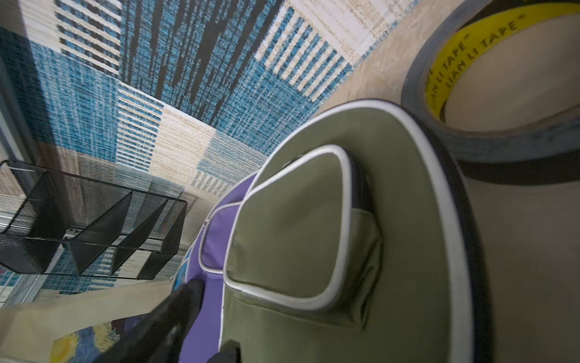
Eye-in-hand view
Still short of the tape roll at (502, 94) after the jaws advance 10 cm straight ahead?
No.
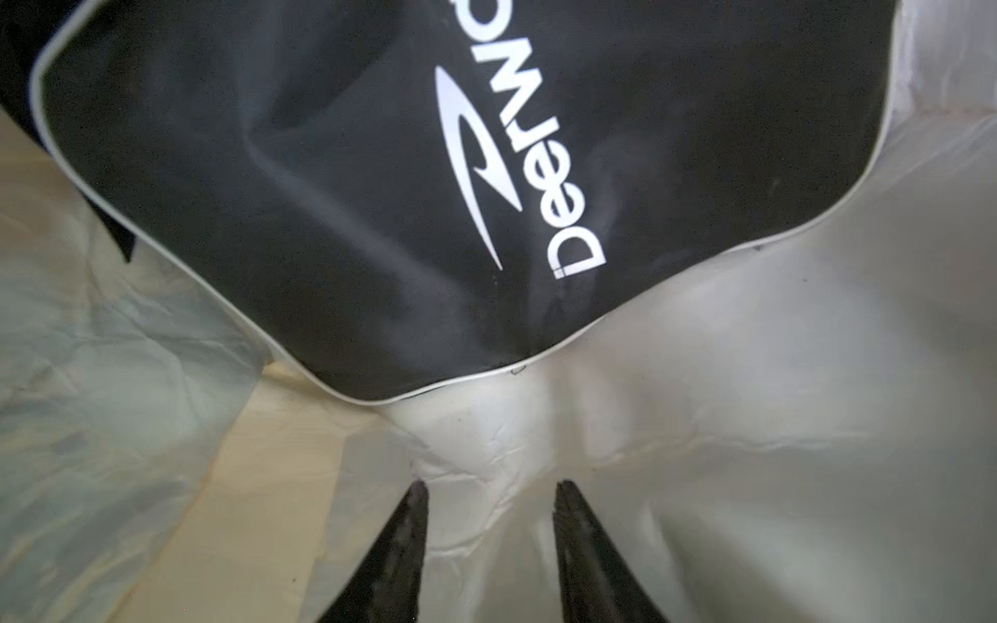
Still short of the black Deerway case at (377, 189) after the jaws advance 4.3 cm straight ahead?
Yes.
